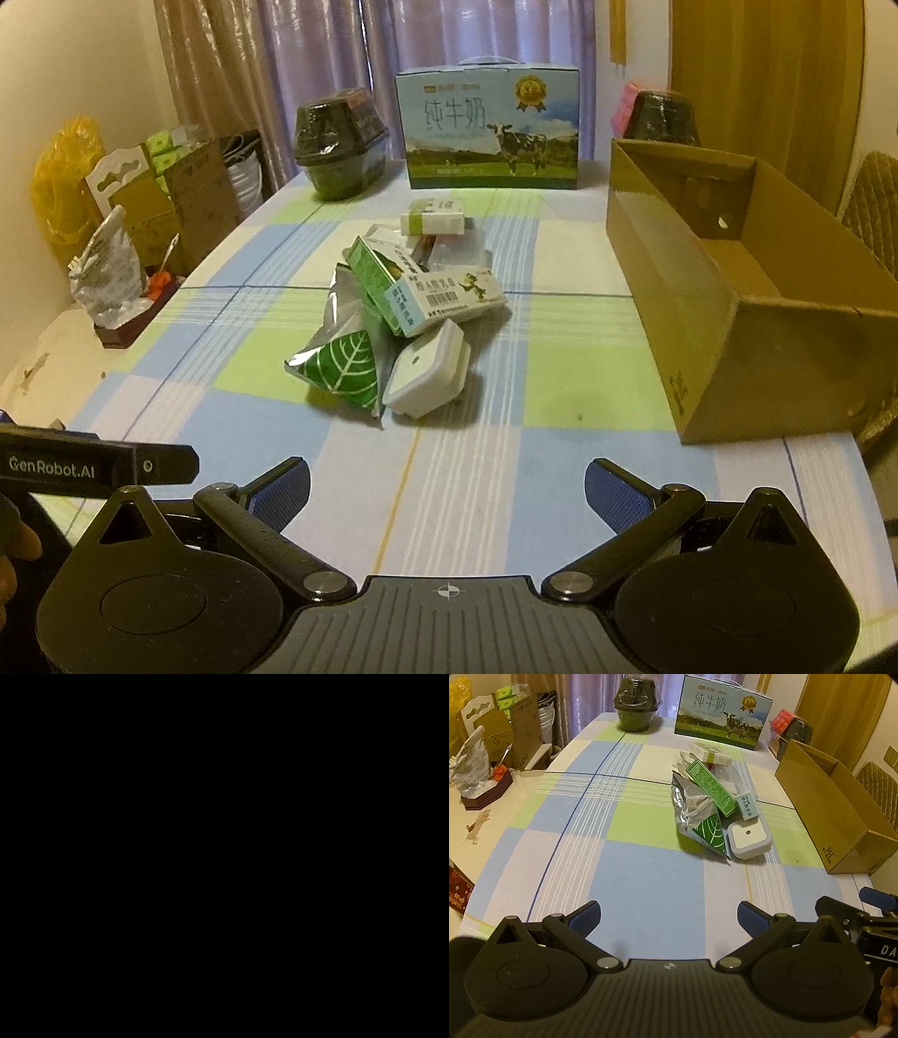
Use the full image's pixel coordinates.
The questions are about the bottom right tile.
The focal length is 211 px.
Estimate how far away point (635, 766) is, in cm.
43.6
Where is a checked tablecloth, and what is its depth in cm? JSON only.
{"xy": [631, 842], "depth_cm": 30.7}
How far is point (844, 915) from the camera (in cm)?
11.4
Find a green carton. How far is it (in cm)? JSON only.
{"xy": [710, 788], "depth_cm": 33.7}
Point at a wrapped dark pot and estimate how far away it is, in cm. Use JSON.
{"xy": [635, 704], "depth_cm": 46.2}
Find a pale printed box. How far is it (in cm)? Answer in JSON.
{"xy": [747, 805], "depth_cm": 29.2}
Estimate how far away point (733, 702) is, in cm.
47.7
